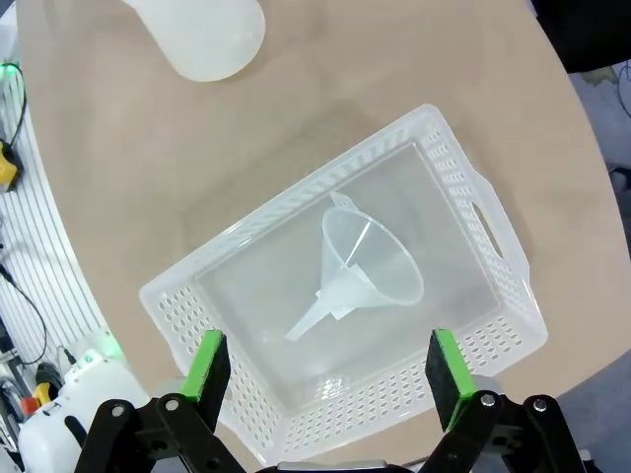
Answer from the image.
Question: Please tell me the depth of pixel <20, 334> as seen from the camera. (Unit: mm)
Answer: I'd estimate 606 mm.

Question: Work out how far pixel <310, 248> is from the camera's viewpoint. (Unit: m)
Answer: 0.339 m, roughly.

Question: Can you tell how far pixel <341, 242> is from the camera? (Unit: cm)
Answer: Estimated at 33.4 cm.

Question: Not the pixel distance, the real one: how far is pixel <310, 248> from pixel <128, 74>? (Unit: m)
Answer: My estimate is 0.285 m.

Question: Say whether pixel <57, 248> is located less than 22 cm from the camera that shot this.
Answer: No.

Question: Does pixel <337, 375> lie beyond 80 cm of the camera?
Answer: No.

